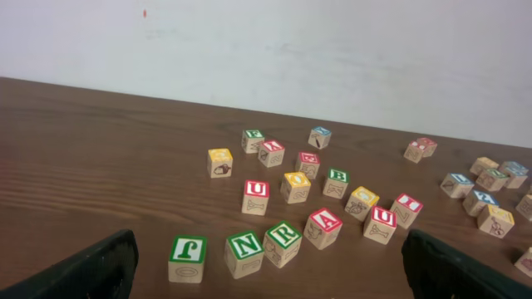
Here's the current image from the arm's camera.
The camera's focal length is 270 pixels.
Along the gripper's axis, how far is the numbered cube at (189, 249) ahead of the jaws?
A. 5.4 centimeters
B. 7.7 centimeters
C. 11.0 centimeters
C
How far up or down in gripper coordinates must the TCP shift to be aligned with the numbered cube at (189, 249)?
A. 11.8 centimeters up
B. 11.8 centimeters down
B
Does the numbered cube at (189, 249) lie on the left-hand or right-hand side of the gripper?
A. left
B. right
A
